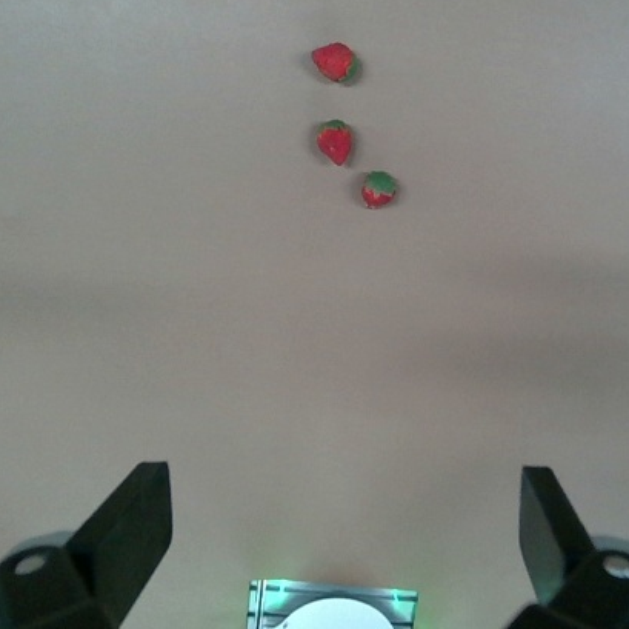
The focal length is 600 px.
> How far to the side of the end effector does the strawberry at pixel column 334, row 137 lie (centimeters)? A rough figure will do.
Left 4 centimeters.
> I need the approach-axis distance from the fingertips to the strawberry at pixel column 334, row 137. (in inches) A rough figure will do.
15 inches.
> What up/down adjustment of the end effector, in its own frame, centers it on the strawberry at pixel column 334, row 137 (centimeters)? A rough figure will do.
Up 13 centimeters.
